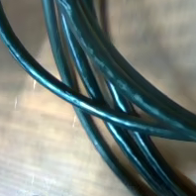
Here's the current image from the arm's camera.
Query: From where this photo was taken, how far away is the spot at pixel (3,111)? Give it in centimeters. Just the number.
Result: 16.6
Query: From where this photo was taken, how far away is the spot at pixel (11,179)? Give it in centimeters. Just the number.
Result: 17.8
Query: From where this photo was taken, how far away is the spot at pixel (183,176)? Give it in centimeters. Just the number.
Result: 10.5
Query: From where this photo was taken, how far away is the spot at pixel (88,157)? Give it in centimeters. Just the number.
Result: 13.4
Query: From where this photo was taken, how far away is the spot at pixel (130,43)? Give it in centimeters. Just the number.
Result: 10.6
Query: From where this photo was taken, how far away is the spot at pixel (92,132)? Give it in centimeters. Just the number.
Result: 12.5
